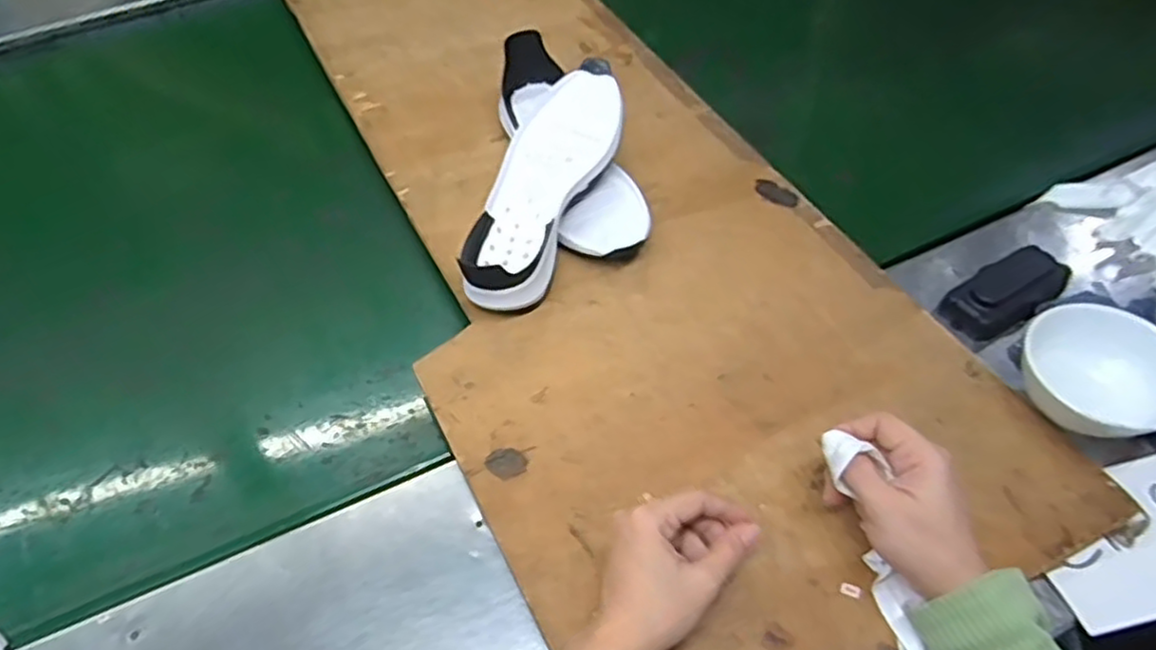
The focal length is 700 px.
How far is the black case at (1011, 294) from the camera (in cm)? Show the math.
Edge pixels: (952, 330), (1054, 257)
Actual size ≈ 10.3 cm
Apparent size = √((1054 − 952)² + (330 − 257)²) = 125 px
Depth = focal length × actual size / apparent size = 700 × 10.3 / 125 = 57.7 cm
